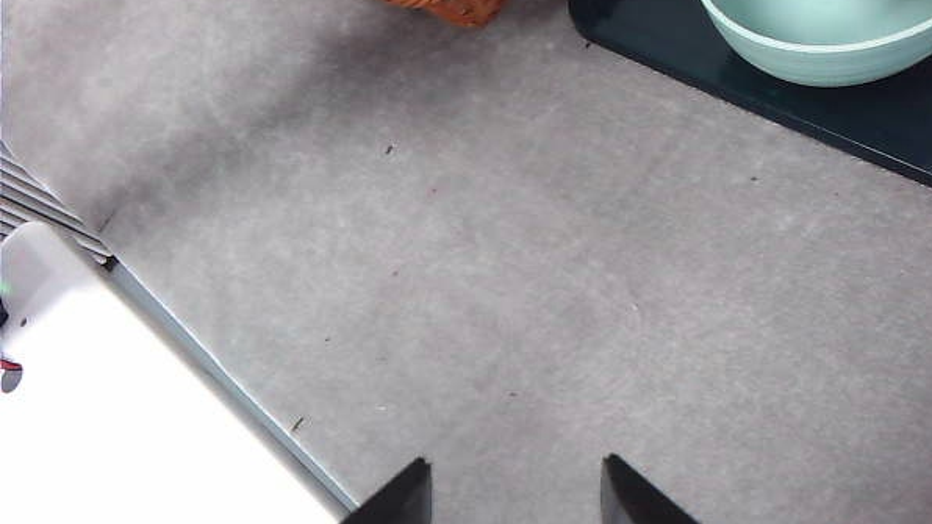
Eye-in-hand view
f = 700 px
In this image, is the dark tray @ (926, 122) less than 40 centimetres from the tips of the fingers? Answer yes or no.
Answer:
Yes
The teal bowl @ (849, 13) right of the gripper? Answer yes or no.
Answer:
Yes
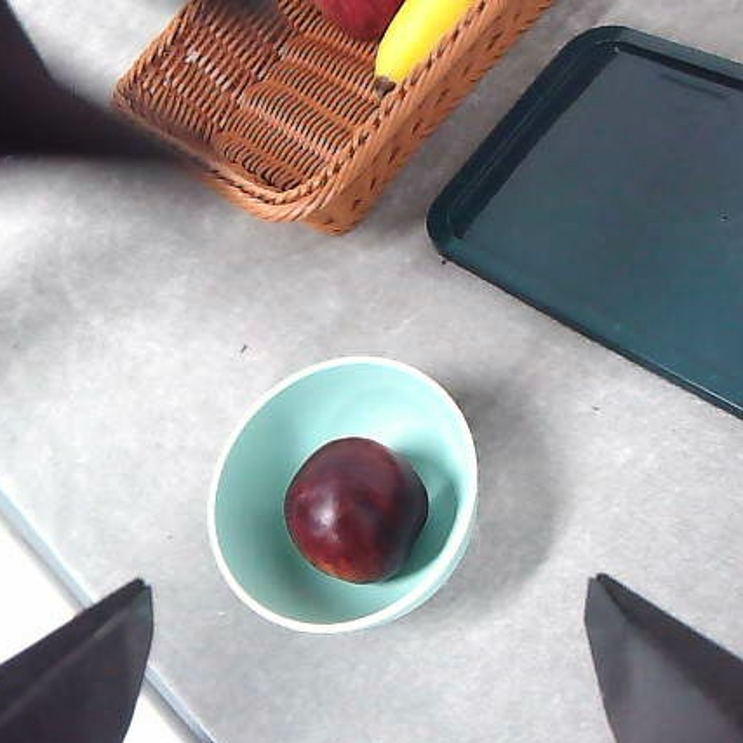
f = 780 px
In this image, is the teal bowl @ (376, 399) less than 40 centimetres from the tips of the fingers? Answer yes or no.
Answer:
Yes
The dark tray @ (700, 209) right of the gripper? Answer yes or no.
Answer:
Yes
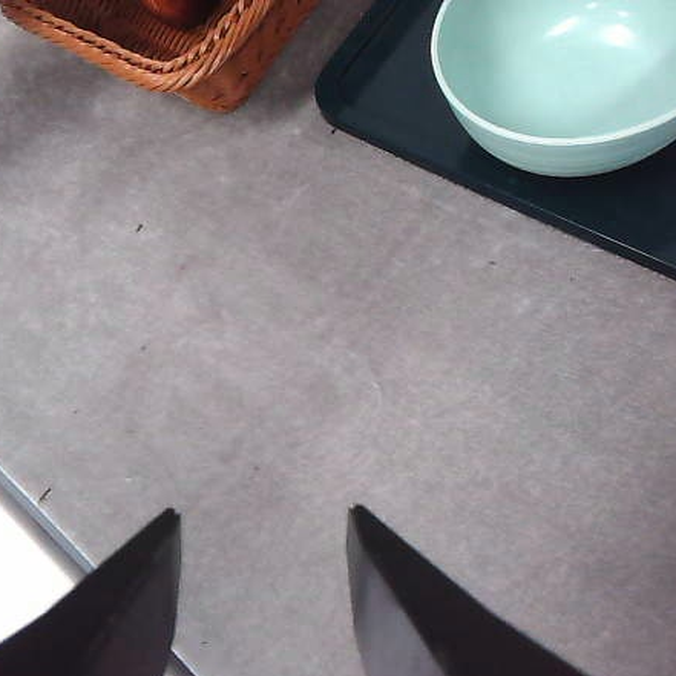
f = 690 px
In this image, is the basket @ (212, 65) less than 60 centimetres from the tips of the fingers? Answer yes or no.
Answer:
Yes
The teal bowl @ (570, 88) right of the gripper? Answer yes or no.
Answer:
Yes
